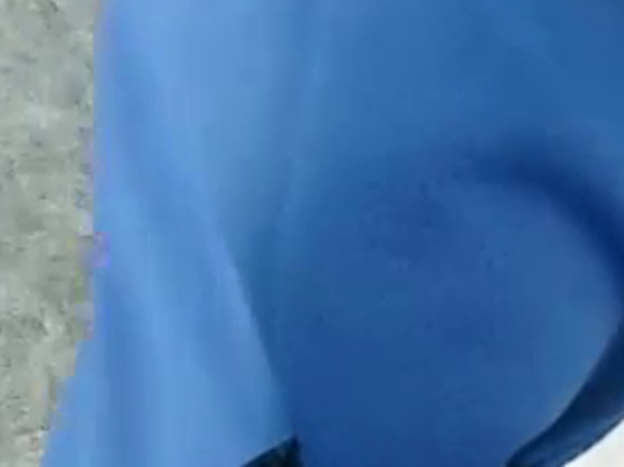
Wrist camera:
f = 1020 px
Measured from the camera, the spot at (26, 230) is 26.1 cm away.
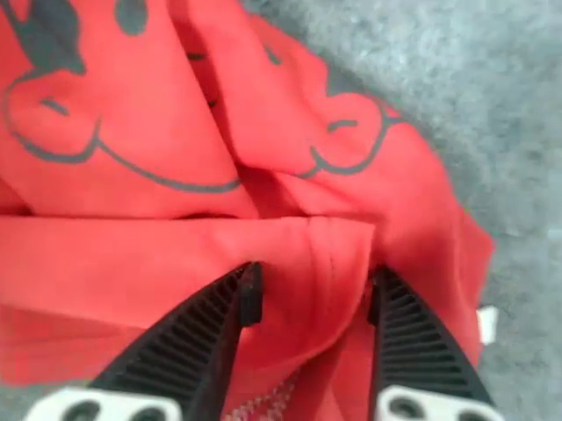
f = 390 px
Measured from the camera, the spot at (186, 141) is 12.7 cm away.
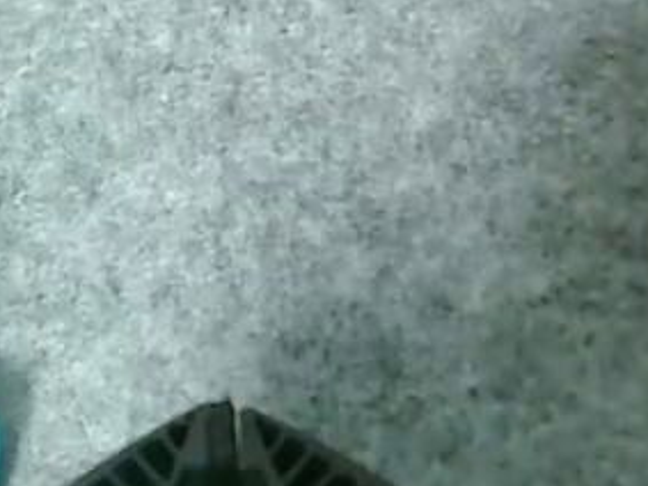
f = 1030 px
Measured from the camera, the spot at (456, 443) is 14.2 cm away.
